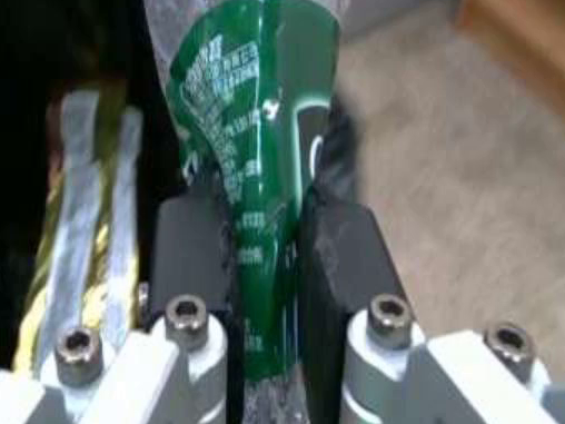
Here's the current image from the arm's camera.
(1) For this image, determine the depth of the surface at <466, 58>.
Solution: Roughly 91.8 cm.
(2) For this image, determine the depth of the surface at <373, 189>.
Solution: Roughly 73.9 cm.
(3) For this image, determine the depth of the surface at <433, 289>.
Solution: Roughly 66.5 cm.
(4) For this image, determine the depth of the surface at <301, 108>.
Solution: Roughly 12.8 cm.
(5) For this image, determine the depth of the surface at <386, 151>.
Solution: Roughly 77.9 cm.
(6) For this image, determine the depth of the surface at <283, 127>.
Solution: Roughly 12.5 cm.
